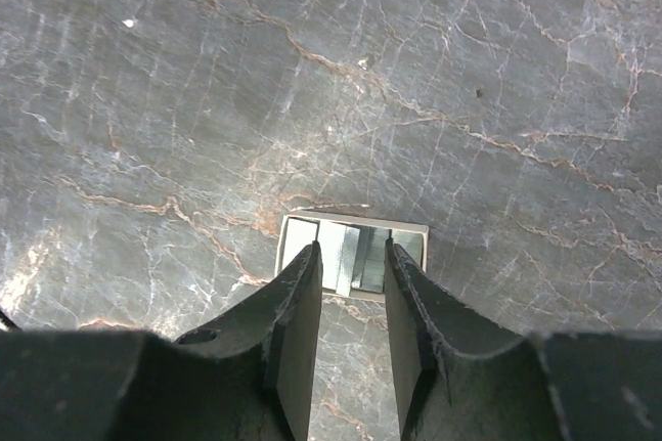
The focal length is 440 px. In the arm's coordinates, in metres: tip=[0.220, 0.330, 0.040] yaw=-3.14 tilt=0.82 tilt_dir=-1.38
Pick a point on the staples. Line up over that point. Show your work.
Staples: at (353, 251)
Spot straight below the gripper: (360, 244)
Gap right in the picture: about -0.003 m
Gap up in the picture: about -0.003 m
Picture right, in the arm's axes = (cos(yaw), sin(yaw)) = (cos(-3.14), sin(-3.14)) = (-1.000, -0.002)
Picture up, in the arm's axes = (-sin(yaw), cos(yaw)) = (0.002, -1.000)
Move = gap right * picture right + gap up * picture up = -0.003 * (-1.000, -0.002) + (-0.003) * (0.002, -1.000) = (0.003, 0.003) m
New position = tip + move = (0.220, 0.330) + (0.003, 0.003) = (0.223, 0.333) m
Length of the move = sqrt(0.003^2 + 0.003^2) = 0.004 m
Already lined up (within 0.02 m)? 0.004 < 0.02, so yes
